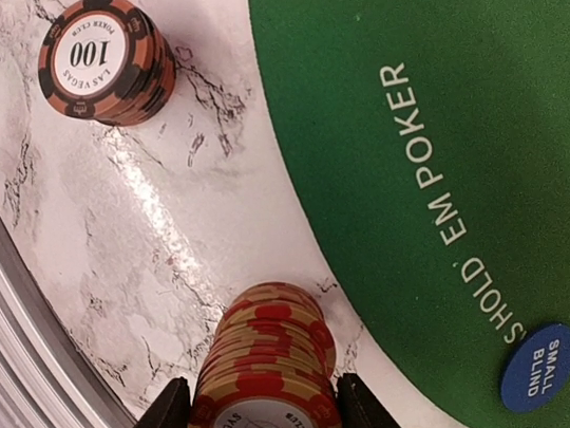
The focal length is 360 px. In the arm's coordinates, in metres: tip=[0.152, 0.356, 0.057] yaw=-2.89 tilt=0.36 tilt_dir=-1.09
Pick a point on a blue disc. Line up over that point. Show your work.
Blue disc: pixel (539, 369)
Going straight down, the gripper lands at: (264, 395)
Offset right in the picture ≈ 0.129 m
Offset up in the picture ≈ -0.028 m (as if seen from straight overhead; perspective puts the point's pixel above the landing spot)
Picture right, in the arm's axes = (cos(yaw), sin(yaw)) = (cos(-2.89), sin(-2.89)) = (-0.969, -0.249)
Picture up, in the arm's axes = (-sin(yaw), cos(yaw)) = (0.249, -0.969)
Move = offset right × picture right + offset up × picture up = 0.129 × (-0.969, -0.249) + (-0.028) × (0.249, -0.969) = (-0.132, -0.005) m
Goal = tip + move = (0.152, 0.356) + (-0.132, -0.005) = (0.020, 0.351) m
Length of the move = √((-0.132)² + (-0.005)²) = 0.132 m
Lined up before moving (within 0.02 m)? 0.132 ≥ 0.02, so no
